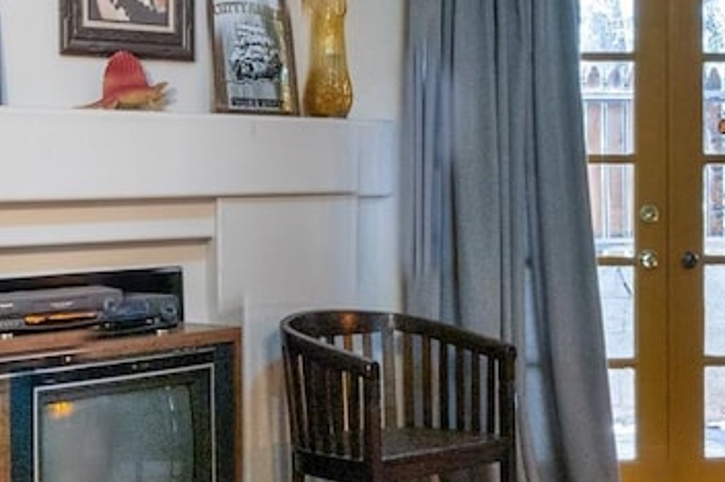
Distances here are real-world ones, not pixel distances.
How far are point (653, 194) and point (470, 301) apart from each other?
755 mm

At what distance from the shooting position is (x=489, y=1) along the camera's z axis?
12.4ft

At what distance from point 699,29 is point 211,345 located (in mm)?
1957

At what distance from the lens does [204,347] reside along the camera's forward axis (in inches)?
130

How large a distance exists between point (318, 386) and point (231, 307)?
467 millimetres

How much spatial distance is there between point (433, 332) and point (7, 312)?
1.25 m

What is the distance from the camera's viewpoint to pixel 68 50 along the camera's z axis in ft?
11.1

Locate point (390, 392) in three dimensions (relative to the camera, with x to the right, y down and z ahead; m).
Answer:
(0.09, 0.47, 3.80)

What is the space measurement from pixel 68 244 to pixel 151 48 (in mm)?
624

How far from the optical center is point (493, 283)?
3.81 meters

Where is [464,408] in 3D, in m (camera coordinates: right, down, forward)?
(0.30, 0.50, 3.60)

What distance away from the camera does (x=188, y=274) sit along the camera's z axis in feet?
11.9

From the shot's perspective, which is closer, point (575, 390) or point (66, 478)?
point (66, 478)

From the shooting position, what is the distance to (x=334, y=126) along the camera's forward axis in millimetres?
3745

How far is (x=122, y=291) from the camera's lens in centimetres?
344

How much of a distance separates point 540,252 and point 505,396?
59 cm

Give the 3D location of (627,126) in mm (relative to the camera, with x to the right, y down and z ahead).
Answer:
(892, -385, 4011)

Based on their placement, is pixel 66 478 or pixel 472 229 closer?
pixel 66 478

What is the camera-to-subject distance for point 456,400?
3.65m

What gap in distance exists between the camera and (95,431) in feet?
10.2
